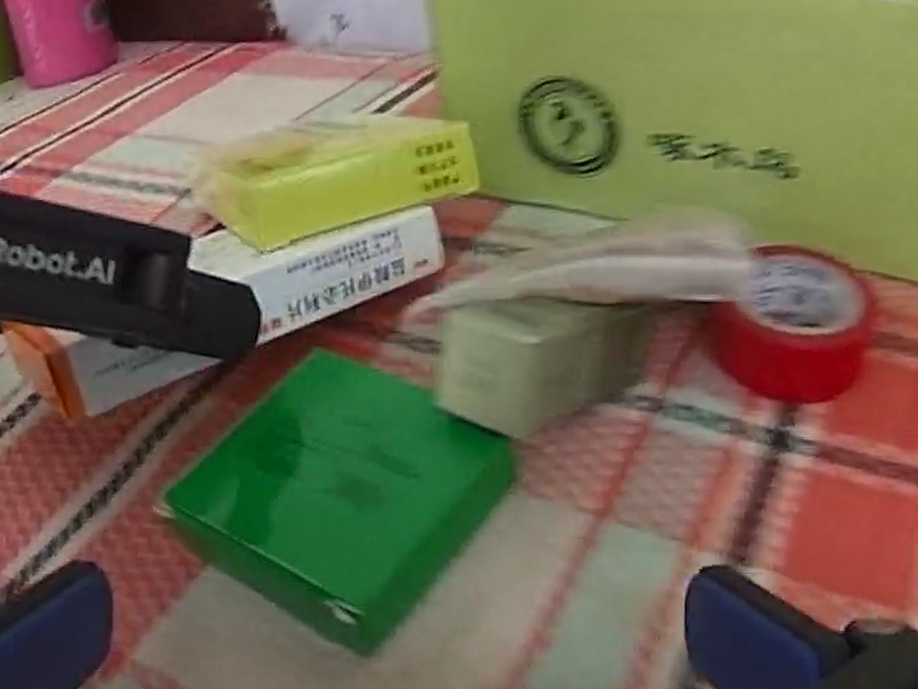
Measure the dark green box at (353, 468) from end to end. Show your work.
Actual size: about 6.2 cm
Endpoints: (261, 592), (417, 384)
Size in the image = sqrt((417 - 261)^2 + (592 - 384)^2) = 260 px
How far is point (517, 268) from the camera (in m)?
0.197
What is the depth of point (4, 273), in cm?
13.8
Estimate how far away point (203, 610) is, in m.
0.196
